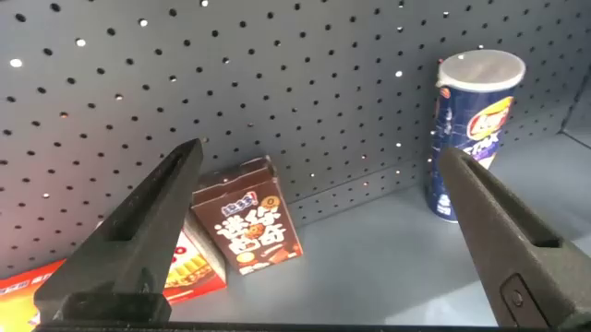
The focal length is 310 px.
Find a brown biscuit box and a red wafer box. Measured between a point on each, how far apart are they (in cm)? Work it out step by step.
Brown biscuit box: at (247, 226), depth ≈ 34.9 cm
Red wafer box: at (189, 267), depth ≈ 35.4 cm
Offset across the image ≈ 8.4 cm
Depth offset = 35.4 − 34.9 = 0.5 cm
Total distance = √(offset across the image² + depth offset²) = √(8.4² + 0.5²) = 8.4 cm
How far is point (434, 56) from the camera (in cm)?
33.4
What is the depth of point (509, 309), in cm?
8.5
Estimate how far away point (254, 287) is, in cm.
39.5
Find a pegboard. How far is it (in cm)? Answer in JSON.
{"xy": [305, 83], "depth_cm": 31.3}
